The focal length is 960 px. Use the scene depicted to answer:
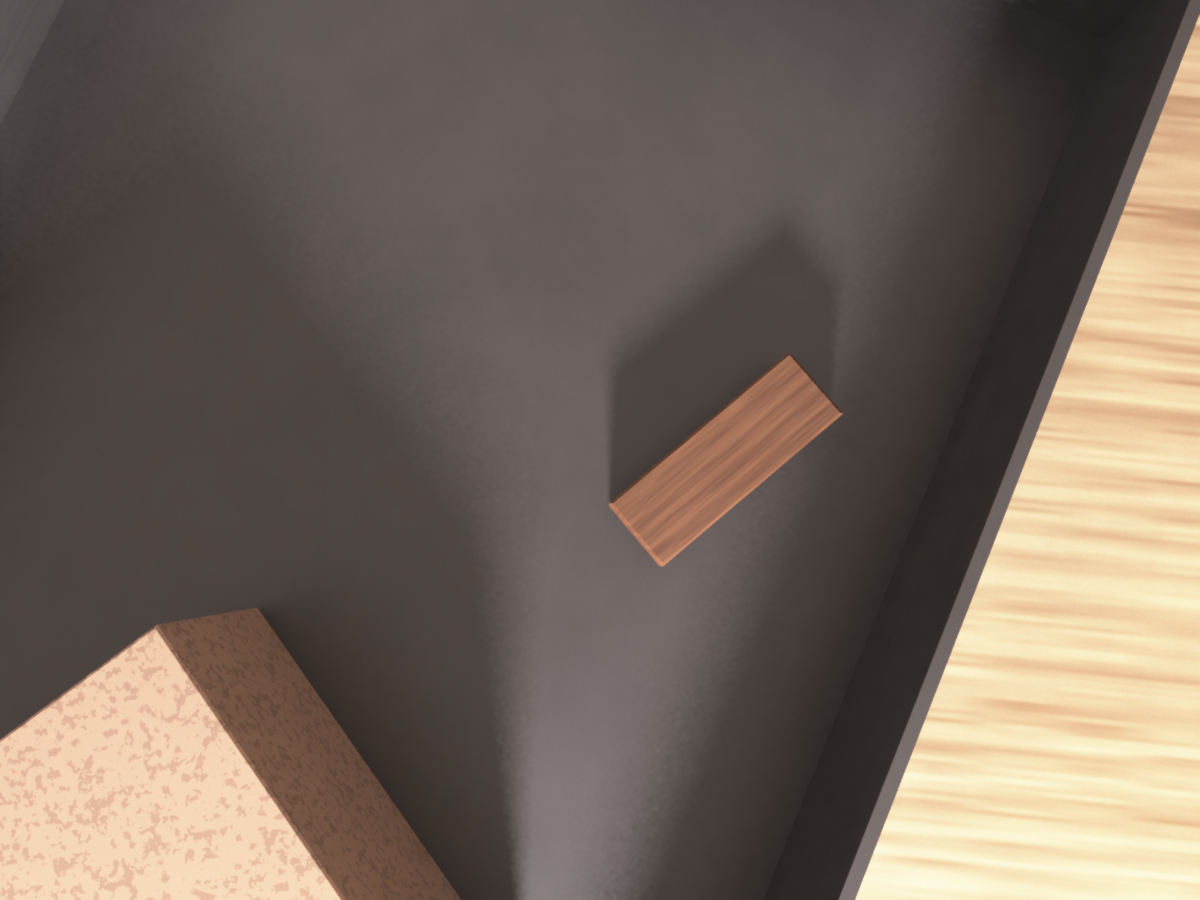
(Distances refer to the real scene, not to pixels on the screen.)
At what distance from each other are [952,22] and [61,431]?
38.5 centimetres

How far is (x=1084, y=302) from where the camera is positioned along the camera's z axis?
0.296 m

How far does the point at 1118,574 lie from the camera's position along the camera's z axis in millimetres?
362

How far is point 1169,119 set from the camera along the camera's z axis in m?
0.379

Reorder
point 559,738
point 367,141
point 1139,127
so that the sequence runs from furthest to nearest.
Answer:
point 367,141
point 559,738
point 1139,127

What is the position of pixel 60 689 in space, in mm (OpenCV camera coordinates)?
(-202, 90, 358)

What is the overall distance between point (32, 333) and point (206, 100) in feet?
0.375

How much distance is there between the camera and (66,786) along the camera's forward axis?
27.5 centimetres

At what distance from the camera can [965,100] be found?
378mm

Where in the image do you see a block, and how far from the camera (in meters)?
(725, 459), 0.340 meters

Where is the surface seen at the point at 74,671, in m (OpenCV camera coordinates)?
(-0.197, 0.083, 0.359)

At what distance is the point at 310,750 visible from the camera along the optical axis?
0.318 m

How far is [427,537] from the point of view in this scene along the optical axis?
363mm

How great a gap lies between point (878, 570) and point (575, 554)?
0.114m

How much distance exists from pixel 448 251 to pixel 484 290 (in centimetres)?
2.1

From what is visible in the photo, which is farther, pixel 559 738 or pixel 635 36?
pixel 635 36

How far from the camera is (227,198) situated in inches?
14.84

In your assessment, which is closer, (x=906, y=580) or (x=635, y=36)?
(x=906, y=580)
